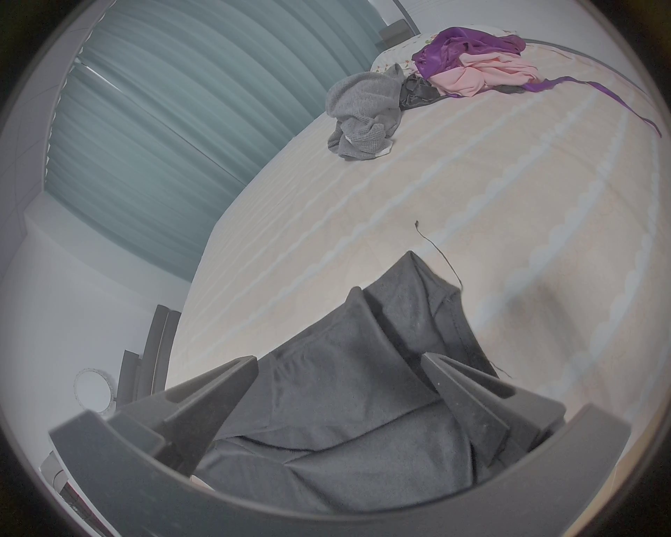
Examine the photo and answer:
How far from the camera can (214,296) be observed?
46.3 centimetres

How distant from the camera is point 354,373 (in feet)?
0.425

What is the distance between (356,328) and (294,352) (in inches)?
3.13

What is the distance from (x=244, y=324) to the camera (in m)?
0.293

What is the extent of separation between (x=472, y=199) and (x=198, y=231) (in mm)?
2146

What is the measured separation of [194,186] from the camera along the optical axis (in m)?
1.253

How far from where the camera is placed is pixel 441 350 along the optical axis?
104 mm

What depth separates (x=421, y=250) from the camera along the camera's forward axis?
0.159 meters

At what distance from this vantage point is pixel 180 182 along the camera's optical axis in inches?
46.54

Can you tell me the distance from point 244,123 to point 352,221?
1460mm

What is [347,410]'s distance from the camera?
0.119 m

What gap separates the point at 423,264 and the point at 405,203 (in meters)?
0.086

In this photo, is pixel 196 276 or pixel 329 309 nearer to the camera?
pixel 329 309

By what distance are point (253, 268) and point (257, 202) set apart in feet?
1.213

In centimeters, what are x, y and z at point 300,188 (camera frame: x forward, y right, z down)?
(40.8, -8.4, -19.2)

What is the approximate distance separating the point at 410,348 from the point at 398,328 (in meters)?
0.017

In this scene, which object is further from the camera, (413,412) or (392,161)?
(392,161)

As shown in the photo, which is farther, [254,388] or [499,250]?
[254,388]

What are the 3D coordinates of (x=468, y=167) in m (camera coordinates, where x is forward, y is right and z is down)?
(0.159, 0.150, -0.113)

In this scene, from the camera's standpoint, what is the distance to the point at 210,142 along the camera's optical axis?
41.24 inches

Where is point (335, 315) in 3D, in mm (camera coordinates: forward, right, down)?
(175, 0, 46)

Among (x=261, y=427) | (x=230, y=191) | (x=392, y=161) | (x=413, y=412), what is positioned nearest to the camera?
(x=413, y=412)

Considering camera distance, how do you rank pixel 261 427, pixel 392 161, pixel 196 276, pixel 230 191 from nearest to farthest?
pixel 261 427 → pixel 392 161 → pixel 196 276 → pixel 230 191
